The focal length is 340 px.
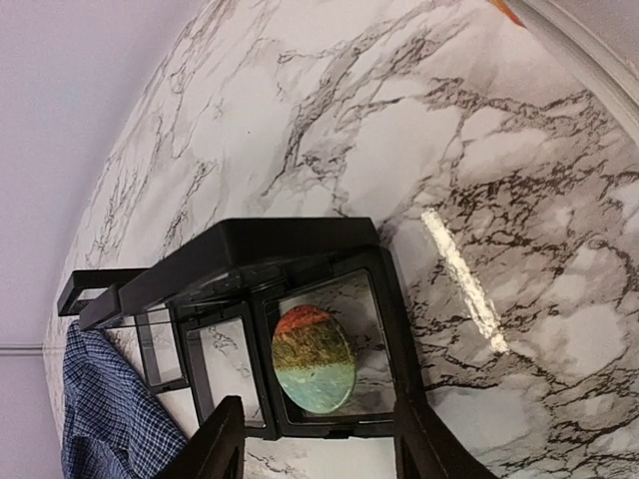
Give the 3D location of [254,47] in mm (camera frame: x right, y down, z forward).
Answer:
(-37, -122, 197)

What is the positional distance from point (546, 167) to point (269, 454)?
0.18 meters

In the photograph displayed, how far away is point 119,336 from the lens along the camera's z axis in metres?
0.29

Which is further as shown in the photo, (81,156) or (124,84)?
(81,156)

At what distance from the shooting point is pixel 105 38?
0.885 ft

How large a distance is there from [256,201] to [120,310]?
0.09m

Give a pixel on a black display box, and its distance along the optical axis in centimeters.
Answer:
(300, 242), 8.8 centimeters

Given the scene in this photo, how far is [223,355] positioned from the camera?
0.18 metres

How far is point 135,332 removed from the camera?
267mm

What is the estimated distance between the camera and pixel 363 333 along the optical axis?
130 millimetres

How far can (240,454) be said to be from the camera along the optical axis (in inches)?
3.48

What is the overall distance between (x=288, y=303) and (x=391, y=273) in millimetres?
56

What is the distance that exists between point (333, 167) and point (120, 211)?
263 millimetres

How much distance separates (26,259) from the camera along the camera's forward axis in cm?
48.3

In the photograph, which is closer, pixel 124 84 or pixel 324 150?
pixel 324 150

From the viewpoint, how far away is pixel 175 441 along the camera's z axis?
7.67 inches

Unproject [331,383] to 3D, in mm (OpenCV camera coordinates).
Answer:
(8, 53, 118)

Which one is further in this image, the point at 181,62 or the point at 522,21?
the point at 181,62
